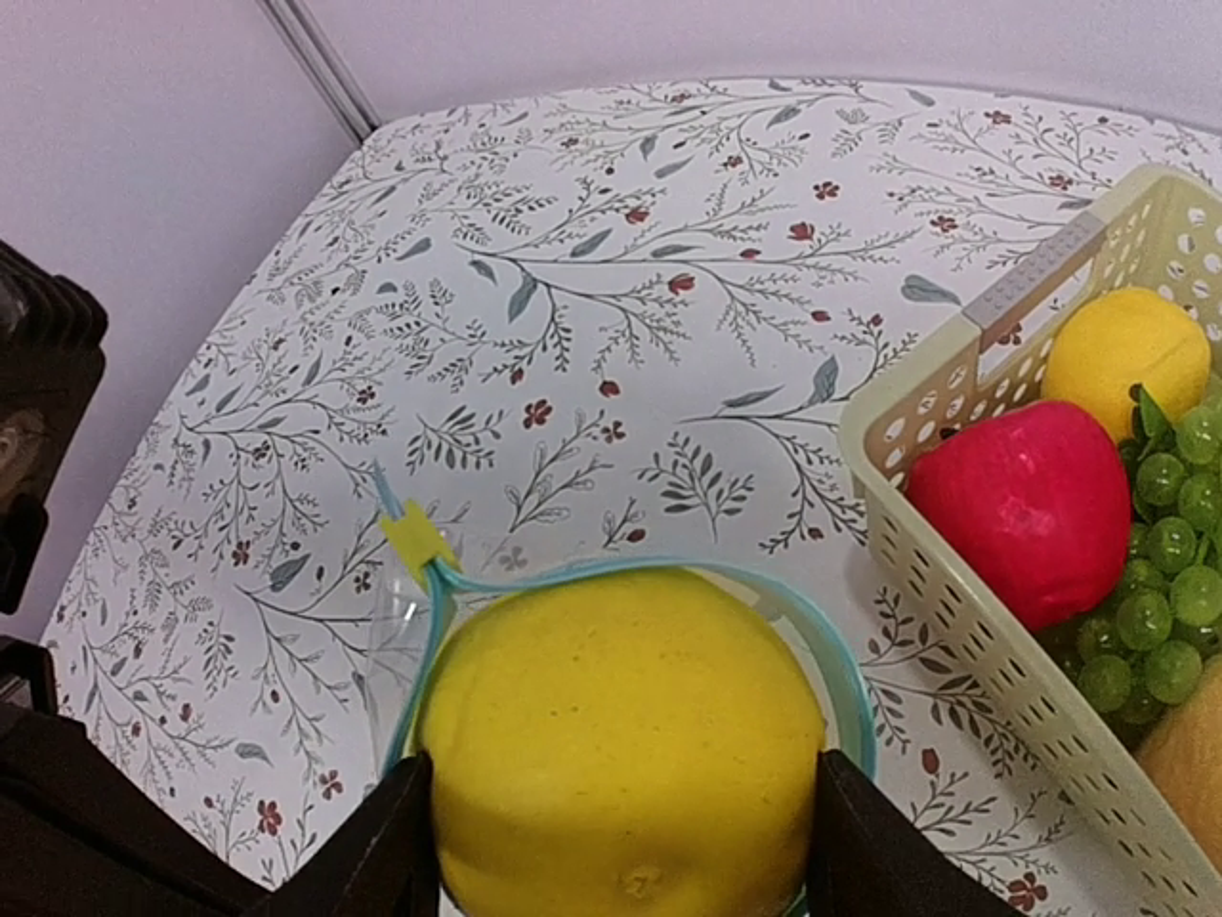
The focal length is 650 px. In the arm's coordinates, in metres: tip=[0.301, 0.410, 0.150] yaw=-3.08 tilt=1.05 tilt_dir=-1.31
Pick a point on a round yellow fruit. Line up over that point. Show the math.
Round yellow fruit: pixel (621, 725)
Going straight down, the gripper lands at: (622, 789)
Gap right in the image ≈ 0.006 m
Gap up in the image ≈ 0.007 m
Image right, in the arm's axes = (cos(yaw), sin(yaw)) = (cos(-3.08), sin(-3.08)) = (-0.998, -0.062)
Image up, in the arm's axes = (-sin(yaw), cos(yaw)) = (0.062, -0.998)
Move = gap right × image right + gap up × image up = 0.006 × (-0.998, -0.062) + 0.007 × (0.062, -0.998) = (-0.006, -0.007) m
New position = tip + move = (0.301, 0.410) + (-0.006, -0.007) = (0.295, 0.403) m
Distance to move = √((-0.006)² + (-0.007)²) = 0.009 m
Lined up before the move (within 0.02 m)? 0.009 < 0.02, so yes
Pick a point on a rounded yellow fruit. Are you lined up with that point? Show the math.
Rounded yellow fruit: pixel (1127, 339)
Going straight down, the gripper lands at: (622, 789)
Gap right in the image ≈ 0.165 m
Gap up in the image ≈ 0.122 m
Image right, in the arm's axes = (cos(yaw), sin(yaw)) = (cos(-3.08), sin(-3.08)) = (-0.998, -0.062)
Image up, in the arm's axes = (-sin(yaw), cos(yaw)) = (0.062, -0.998)
Move = gap right × image right + gap up × image up = 0.165 × (-0.998, -0.062) + 0.122 × (0.062, -0.998) = (-0.157, -0.132) m
New position = tip + move = (0.301, 0.410) + (-0.157, -0.132) = (0.144, 0.278) m
Distance to move = √((-0.157)² + (-0.132)²) = 0.205 m
Lined up (within 0.02 m)? 0.205 ≥ 0.02, so no
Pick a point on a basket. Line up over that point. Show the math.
Basket: pixel (1152, 234)
Going straight down, the gripper lands at: (622, 789)
Gap right in the image ≈ 0.215 m
Gap up in the image ≈ 0.178 m
Image right, in the arm's axes = (cos(yaw), sin(yaw)) = (cos(-3.08), sin(-3.08)) = (-0.998, -0.062)
Image up, in the arm's axes = (-sin(yaw), cos(yaw)) = (0.062, -0.998)
Move = gap right × image right + gap up × image up = 0.215 × (-0.998, -0.062) + 0.178 × (0.062, -0.998) = (-0.204, -0.191) m
New position = tip + move = (0.301, 0.410) + (-0.204, -0.191) = (0.097, 0.219) m
Distance to move = √((-0.204)² + (-0.191)²) = 0.279 m
Lined up before the move (within 0.02 m)? 0.279 ≥ 0.02, so no
